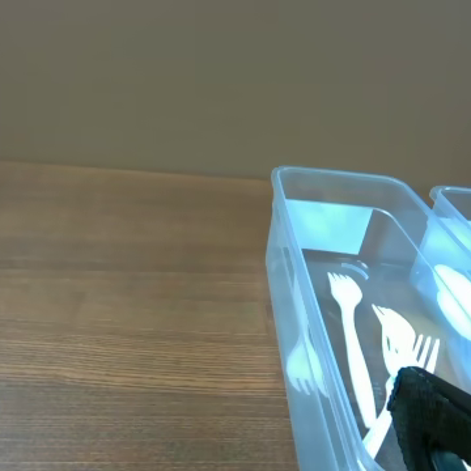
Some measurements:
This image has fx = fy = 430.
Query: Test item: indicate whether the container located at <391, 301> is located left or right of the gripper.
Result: right
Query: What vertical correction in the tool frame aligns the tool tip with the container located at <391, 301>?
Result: Down 0.162 m.
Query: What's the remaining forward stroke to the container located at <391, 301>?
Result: Approx. 0.266 m.
